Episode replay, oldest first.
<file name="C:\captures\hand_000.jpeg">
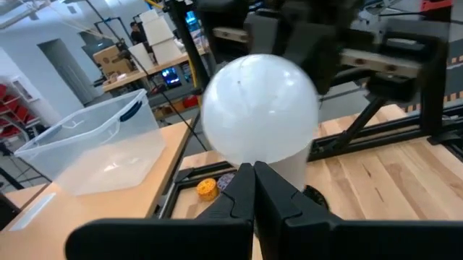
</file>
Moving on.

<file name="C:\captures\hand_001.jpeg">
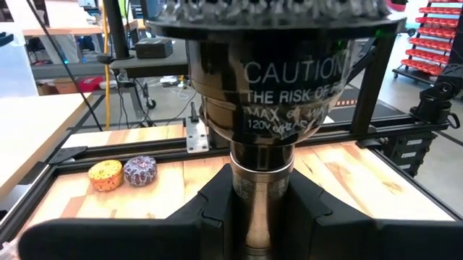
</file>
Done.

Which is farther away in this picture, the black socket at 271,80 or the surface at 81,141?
surface at 81,141
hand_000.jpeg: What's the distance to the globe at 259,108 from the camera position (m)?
0.117
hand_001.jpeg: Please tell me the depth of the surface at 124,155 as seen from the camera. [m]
0.415
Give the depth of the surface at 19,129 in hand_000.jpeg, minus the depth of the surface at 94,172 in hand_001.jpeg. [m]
4.219
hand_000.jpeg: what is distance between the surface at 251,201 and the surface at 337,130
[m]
0.786
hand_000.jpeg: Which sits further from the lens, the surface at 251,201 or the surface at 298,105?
surface at 298,105
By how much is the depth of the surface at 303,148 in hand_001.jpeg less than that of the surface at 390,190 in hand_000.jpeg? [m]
0.079
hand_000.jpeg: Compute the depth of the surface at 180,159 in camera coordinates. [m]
0.996
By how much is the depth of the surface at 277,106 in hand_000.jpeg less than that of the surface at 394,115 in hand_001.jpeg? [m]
0.412
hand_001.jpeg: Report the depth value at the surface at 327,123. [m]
0.498
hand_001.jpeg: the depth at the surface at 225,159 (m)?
0.431
